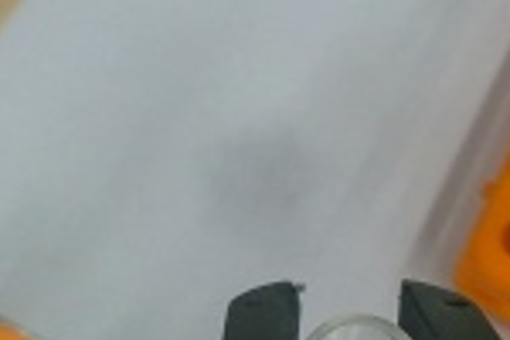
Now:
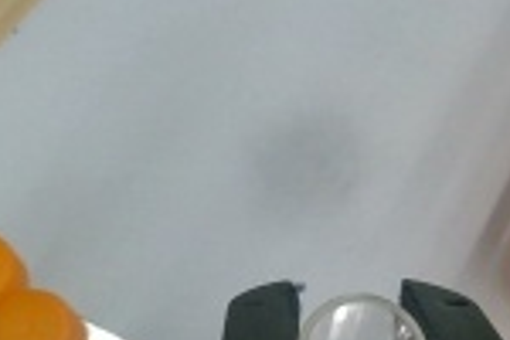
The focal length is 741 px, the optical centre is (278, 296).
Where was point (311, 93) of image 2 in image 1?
[257, 107]
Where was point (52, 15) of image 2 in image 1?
[11, 44]
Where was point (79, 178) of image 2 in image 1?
[41, 199]
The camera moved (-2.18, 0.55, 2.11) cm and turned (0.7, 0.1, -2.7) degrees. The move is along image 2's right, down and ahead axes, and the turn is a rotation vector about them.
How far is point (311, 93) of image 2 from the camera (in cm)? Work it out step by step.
Match in image 1: (257, 107)
Lens distortion: small
With the camera's turn undone = (257, 107) rotated by (-0.7, -0.1, 2.7) degrees = (264, 116)
Disparity in x = 264 - 311 = -47 px
Pixels from centre = 264 - 278 = -14 px
Depth = (focal length * move right - pixels from centre * move ahead) / disparity = (741 * (-2.18) - (-14) * 2.11) / (-47) = (-1615.38 - (-29.54)) / (-47) = -1585.84 / (-47) = 33.7 cm
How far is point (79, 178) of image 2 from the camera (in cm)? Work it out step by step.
Match in image 1: (41, 199)
Lens distortion: small
With the camera's turn undone = (41, 199) rotated by (-0.7, -0.1, 2.7) degrees = (45, 197)
Disparity in x = 45 - 79 = -34 px
Pixels from centre = 45 - 278 = -233 px
Depth = (focal length * move right - pixels from centre * move ahead) / disparity = (741 * (-2.18) - (-233) * 2.11) / (-34) = (-1615.38 - (-491.63)) / (-34) = -1123.75 / (-34) = 33.1 cm
